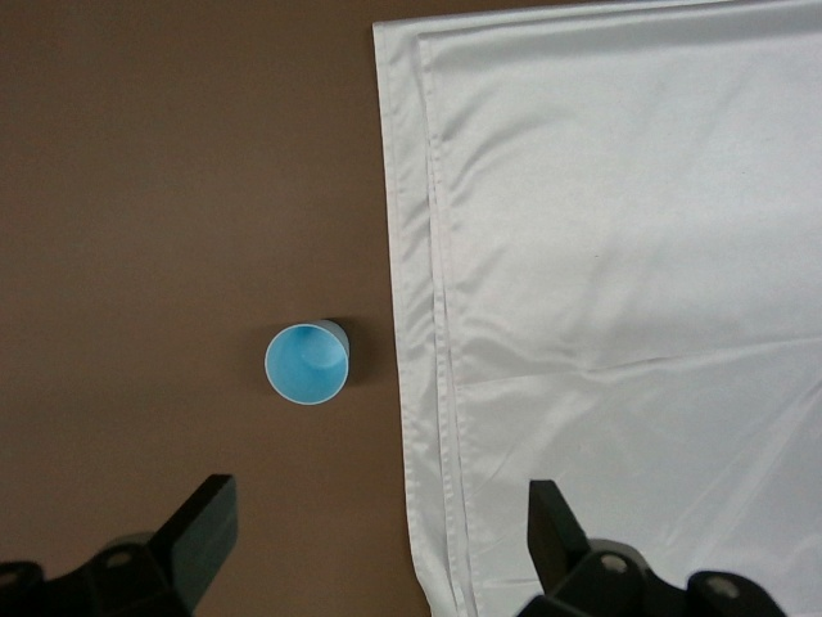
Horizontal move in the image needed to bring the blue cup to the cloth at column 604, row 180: right.
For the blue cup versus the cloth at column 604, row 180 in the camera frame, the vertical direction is down.
